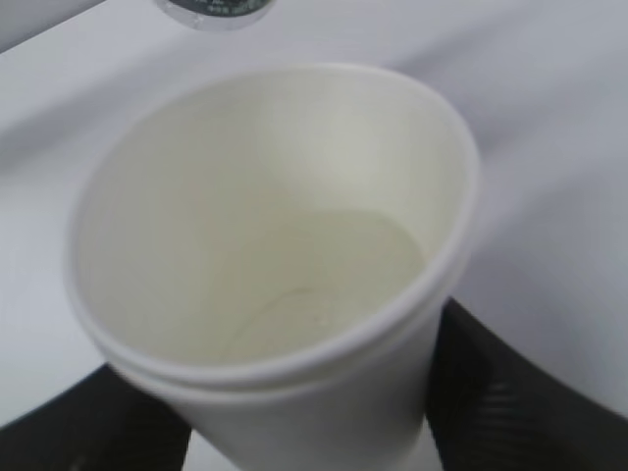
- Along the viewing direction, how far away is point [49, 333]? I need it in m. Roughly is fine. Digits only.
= 0.23
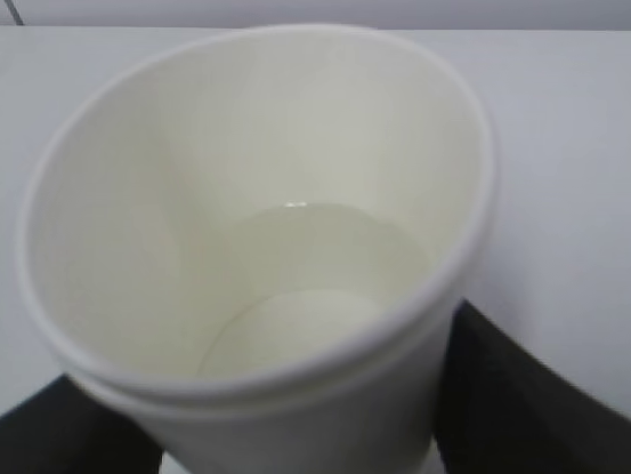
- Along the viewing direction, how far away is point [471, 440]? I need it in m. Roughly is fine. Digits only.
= 0.10
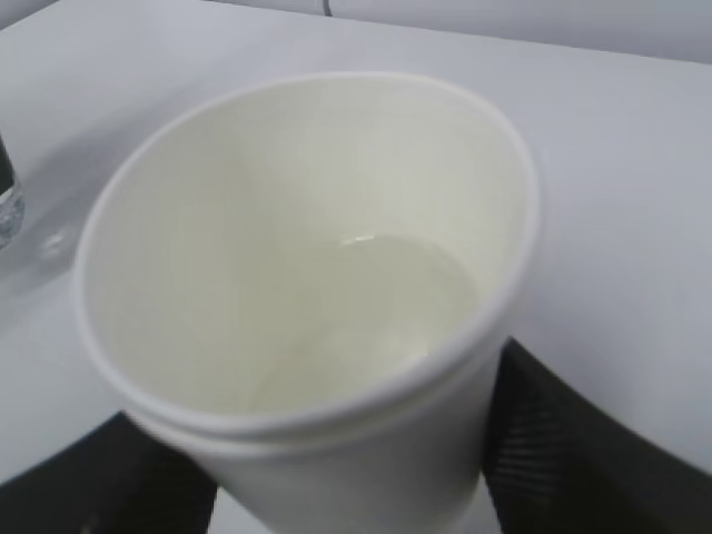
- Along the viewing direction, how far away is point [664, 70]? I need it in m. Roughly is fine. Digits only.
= 0.28
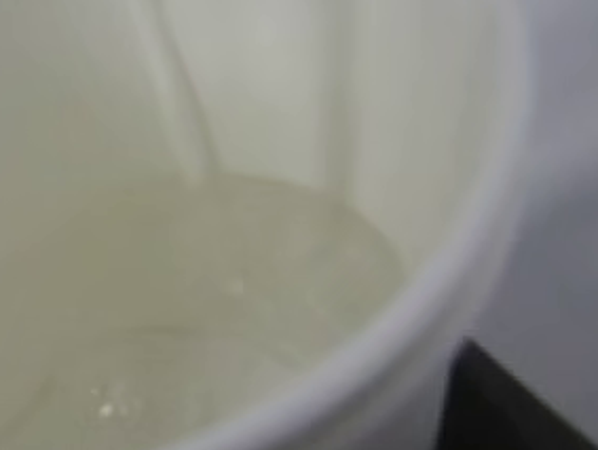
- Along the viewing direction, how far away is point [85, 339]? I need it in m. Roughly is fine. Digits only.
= 0.15
